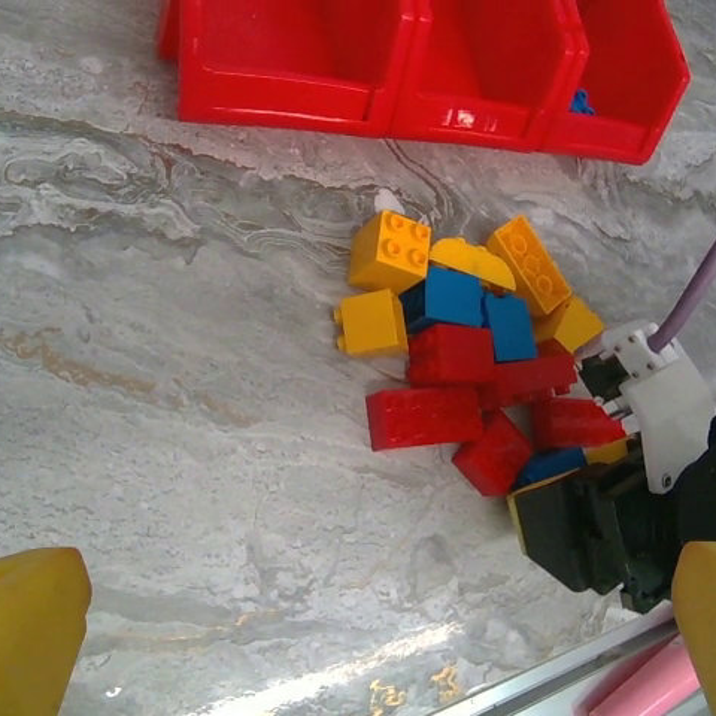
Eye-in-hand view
> If a robot correctly reported which side of the blue brick near <446, 297> the orange-yellow brick near <573, 324> is on, what did it report, right or left?
right
> If the yellow brick near <390, 246> were moved to the other side of the orange-yellow brick near <573, 324>, which way would it travel in the picture, left or right?
right
